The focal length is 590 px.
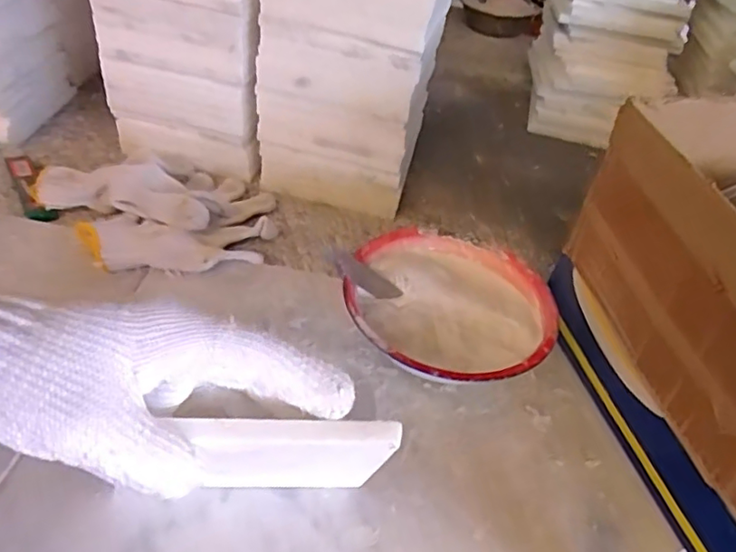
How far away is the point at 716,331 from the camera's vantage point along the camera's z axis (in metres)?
0.33

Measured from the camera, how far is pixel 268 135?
614 mm

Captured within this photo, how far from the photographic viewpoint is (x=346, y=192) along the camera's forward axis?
2.080 feet

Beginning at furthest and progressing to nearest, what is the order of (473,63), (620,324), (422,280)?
(473,63), (422,280), (620,324)

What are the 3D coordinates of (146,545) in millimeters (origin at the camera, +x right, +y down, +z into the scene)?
(-129, 157, 344)

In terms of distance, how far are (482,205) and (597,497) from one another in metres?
0.37

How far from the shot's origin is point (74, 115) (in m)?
0.74

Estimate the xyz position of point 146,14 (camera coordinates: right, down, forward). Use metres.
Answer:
(-0.211, -0.249, 0.562)

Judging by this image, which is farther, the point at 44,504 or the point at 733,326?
the point at 44,504

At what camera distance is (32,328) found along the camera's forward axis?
209mm

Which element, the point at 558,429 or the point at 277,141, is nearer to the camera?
the point at 558,429

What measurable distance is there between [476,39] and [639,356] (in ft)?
2.65

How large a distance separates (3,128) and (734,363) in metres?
0.72

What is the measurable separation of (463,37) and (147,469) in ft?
3.27

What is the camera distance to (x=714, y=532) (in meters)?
0.35

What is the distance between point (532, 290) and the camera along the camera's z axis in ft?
1.61

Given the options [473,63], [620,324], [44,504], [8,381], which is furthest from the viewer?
[473,63]

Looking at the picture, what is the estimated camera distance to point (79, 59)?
2.491ft

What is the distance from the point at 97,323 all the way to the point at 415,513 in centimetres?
25.0

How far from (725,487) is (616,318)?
0.431ft

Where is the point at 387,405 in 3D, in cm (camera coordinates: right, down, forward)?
(1.4, 9.6, 43.7)

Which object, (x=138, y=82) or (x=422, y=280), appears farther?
(x=138, y=82)

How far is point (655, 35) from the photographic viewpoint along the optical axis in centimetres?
75.8
